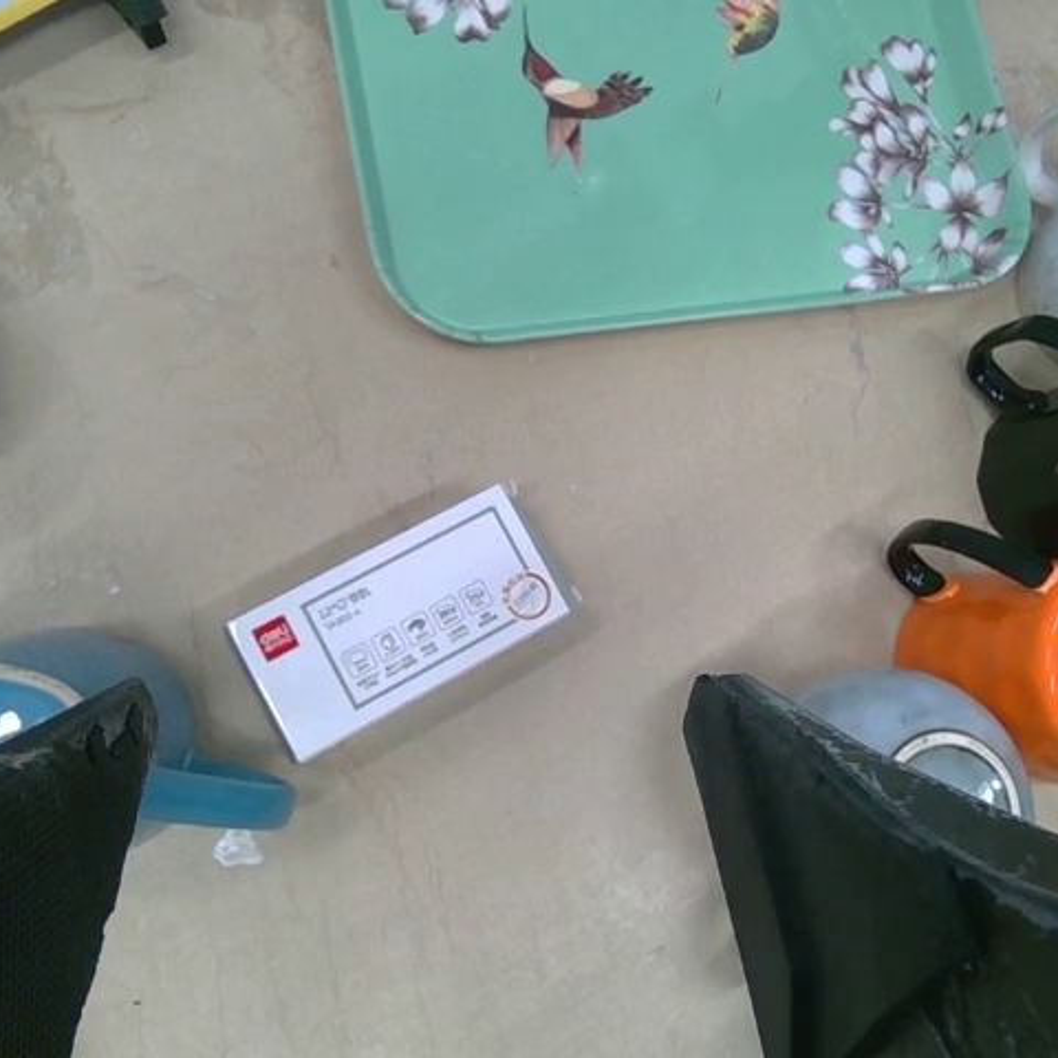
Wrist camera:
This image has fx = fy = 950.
[request] Does the width of the small white box @ [419, 607] fall short of 10 centimetres? Format: JSON
[reply] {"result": true}
[request] Where is the tray @ [642, 164] relative to the small white box @ [419, 607] in the image, left or right? Format: JSON
[reply] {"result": "right"}
[request] In the image, is the tray @ [642, 164] down or up with respect to the small white box @ [419, 607]? Format: JSON
[reply] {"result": "up"}
